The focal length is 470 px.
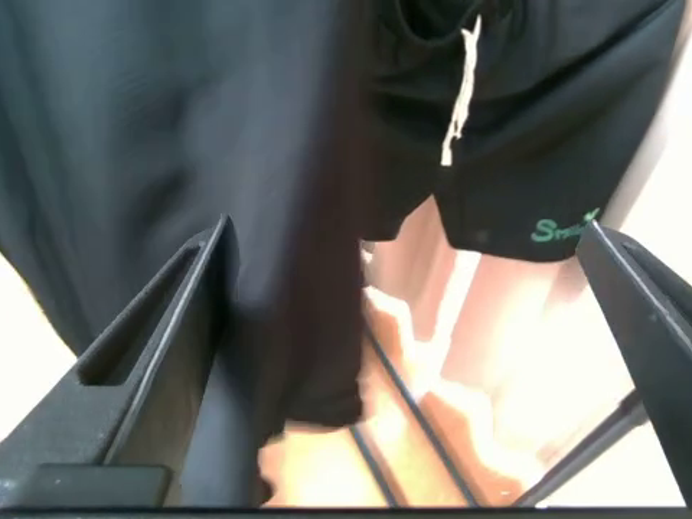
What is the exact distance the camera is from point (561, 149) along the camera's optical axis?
1.764 feet

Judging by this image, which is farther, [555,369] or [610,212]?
[555,369]

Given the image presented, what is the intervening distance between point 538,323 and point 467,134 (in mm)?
455

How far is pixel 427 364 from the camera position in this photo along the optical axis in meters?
1.277

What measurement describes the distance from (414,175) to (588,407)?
558 millimetres

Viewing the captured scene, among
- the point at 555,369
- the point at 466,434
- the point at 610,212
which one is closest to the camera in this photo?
the point at 610,212

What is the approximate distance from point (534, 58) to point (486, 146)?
117mm

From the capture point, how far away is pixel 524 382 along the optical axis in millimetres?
962

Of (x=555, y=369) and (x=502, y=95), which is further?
(x=555, y=369)

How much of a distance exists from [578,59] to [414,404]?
0.950m

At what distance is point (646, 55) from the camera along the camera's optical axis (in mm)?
432

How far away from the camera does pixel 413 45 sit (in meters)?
0.455

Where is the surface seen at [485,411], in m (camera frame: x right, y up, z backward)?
(0.357, -0.391, -1.168)

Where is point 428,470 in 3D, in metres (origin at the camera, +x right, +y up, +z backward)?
(0.197, -0.503, -1.089)

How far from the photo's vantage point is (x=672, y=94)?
0.468 metres

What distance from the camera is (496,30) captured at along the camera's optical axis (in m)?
0.439

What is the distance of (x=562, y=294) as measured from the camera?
0.757 metres

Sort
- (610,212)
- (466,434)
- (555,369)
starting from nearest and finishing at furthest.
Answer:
(610,212)
(555,369)
(466,434)

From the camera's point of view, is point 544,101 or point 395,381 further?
point 395,381

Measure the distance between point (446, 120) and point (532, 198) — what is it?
169 mm

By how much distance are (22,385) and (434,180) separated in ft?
3.667

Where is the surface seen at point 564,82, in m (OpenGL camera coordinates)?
(0.230, 0.187, -0.473)

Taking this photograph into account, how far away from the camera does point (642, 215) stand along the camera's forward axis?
565 millimetres
